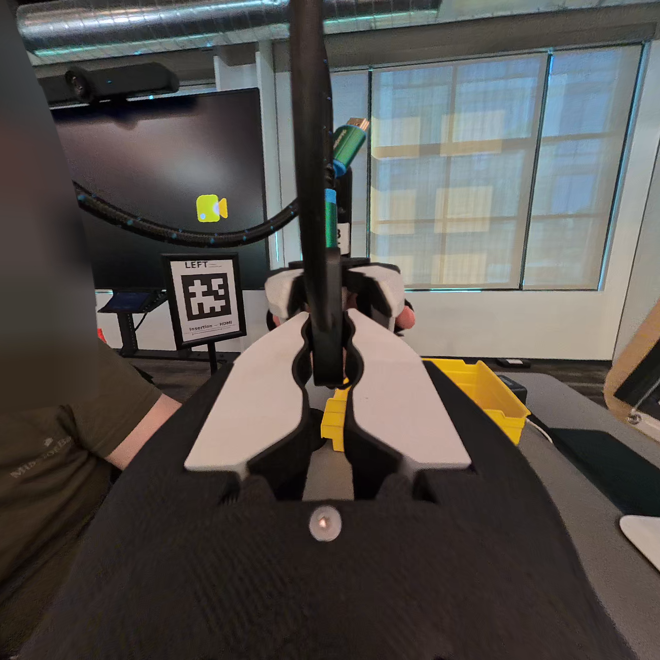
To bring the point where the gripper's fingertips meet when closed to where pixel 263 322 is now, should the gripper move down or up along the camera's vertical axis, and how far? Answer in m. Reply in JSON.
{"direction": "up", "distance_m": 0.075}

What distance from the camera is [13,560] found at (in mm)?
266

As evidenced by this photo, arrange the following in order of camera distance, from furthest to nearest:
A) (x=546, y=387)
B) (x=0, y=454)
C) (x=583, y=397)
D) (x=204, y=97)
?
(x=204, y=97) → (x=546, y=387) → (x=583, y=397) → (x=0, y=454)

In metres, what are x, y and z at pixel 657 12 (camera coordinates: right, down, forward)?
(2.591, -2.512, 2.191)

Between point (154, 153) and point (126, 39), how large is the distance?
1.499 metres

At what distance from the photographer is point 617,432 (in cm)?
49.6

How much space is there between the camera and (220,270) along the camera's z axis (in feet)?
3.150

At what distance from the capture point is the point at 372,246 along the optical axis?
114.39 inches

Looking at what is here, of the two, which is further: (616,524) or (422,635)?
(616,524)

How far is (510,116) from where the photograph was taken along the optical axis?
2.532 m

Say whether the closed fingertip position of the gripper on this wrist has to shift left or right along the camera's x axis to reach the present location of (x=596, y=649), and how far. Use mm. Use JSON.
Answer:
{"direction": "right", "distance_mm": 40}

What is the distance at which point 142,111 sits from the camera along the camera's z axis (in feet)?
4.586

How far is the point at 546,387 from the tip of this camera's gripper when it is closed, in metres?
0.761

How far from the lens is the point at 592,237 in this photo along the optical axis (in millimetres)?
2669

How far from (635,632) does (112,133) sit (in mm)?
2232

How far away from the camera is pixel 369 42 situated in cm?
237.5

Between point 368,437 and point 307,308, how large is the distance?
12.0cm

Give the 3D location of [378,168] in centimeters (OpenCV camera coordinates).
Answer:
(48.5, -159.9, 274.4)

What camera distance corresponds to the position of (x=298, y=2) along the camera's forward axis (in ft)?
0.181

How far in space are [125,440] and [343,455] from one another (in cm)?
30.4

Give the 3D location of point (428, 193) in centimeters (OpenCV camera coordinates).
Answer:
(97.9, -135.3, 274.2)

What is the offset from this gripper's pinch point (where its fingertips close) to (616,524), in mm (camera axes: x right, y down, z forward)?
(338, 235, 180)

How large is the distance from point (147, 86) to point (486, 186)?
2747 mm

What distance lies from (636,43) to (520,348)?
269.9 cm

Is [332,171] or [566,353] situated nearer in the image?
[332,171]

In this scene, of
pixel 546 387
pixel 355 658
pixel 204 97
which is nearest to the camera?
pixel 355 658

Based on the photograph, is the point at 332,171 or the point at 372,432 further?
the point at 332,171
